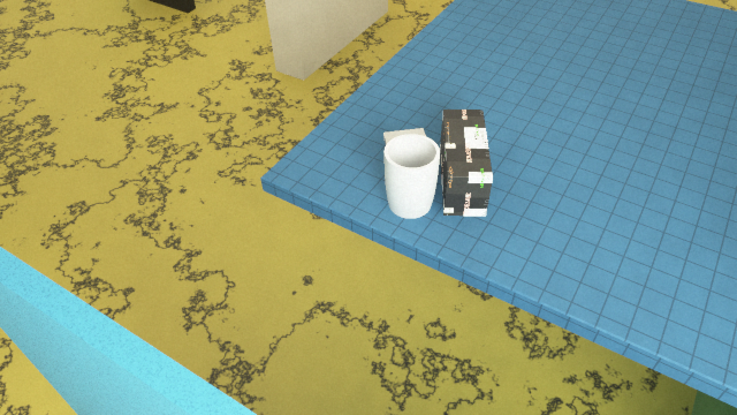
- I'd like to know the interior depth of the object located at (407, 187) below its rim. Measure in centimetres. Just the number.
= 9.2
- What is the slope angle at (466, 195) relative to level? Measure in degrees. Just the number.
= 90
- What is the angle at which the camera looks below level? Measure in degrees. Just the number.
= 46
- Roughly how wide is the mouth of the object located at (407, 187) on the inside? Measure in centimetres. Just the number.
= 6.2
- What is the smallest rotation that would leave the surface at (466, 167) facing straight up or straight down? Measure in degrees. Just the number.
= 0
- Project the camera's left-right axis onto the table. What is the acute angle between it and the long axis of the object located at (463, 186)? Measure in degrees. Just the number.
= 87
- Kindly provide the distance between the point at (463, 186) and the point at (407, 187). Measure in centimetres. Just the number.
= 7.5
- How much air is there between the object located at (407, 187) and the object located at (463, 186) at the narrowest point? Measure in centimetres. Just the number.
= 1.0
